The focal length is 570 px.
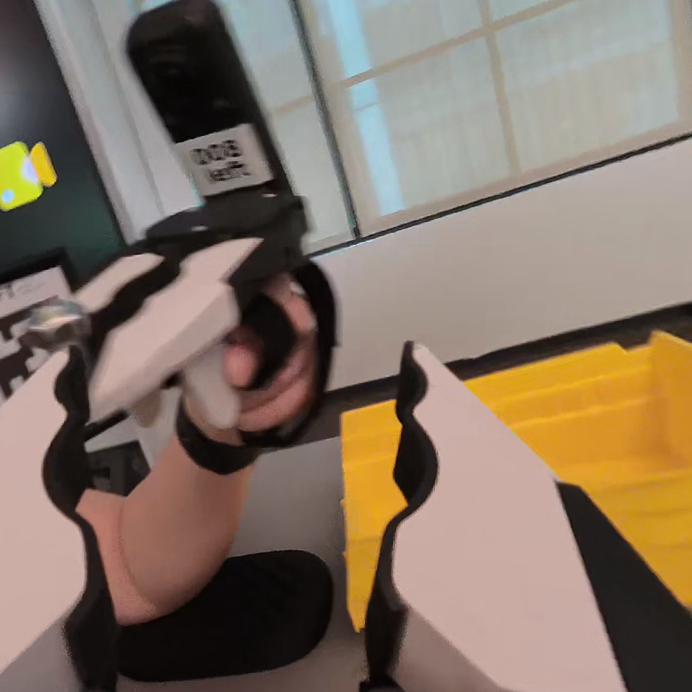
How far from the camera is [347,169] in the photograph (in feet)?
9.490

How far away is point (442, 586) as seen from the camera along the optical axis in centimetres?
7.4

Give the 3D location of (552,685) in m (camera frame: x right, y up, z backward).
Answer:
(0.021, -0.037, -0.064)

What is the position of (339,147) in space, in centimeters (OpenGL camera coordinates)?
(-7.0, 93.4, -286.6)

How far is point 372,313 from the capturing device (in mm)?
2972

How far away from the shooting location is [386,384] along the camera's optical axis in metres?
3.053

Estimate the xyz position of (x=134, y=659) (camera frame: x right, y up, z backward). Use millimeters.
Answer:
(-169, -248, -411)

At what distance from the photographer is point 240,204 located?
26.7cm

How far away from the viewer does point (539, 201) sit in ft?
9.421

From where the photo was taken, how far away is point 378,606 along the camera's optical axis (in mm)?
73

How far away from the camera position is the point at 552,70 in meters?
2.821

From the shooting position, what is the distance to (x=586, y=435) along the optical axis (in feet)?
1.816
